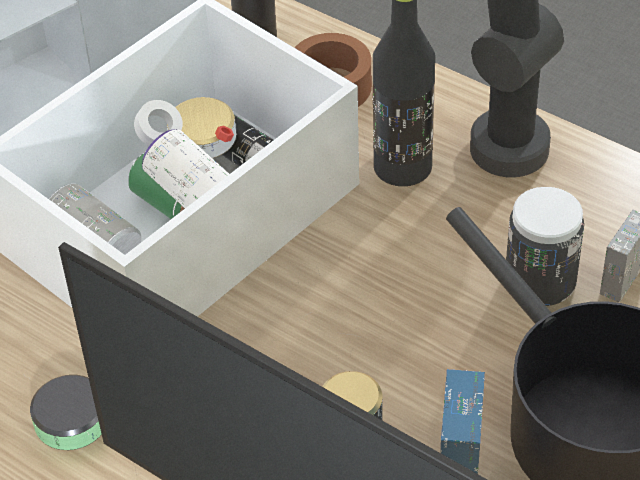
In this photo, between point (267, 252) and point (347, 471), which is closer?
point (347, 471)

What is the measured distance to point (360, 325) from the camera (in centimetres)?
189.6

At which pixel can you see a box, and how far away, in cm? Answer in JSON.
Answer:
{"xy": [622, 259], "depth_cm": 185.1}

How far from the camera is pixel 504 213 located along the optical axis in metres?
2.008

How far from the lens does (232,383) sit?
142.4 cm

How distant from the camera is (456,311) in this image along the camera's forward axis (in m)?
1.906

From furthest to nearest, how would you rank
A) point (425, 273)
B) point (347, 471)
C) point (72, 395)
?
1. point (425, 273)
2. point (72, 395)
3. point (347, 471)

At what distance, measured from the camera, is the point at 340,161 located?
1.984 metres

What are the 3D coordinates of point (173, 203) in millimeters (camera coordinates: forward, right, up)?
(1965, -179, 45)

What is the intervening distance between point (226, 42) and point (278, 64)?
9.5 cm

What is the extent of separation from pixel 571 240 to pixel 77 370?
59.0cm

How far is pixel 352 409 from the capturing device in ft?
4.360

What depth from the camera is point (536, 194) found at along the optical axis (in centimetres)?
185.6

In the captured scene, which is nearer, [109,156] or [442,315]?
[442,315]

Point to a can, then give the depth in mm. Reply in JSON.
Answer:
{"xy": [181, 167], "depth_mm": 1901}

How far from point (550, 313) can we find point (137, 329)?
50.5 cm

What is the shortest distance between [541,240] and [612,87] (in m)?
1.649

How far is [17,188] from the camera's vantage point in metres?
1.828

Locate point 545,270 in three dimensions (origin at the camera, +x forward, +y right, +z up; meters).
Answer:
(1.851, 0.260, -0.035)
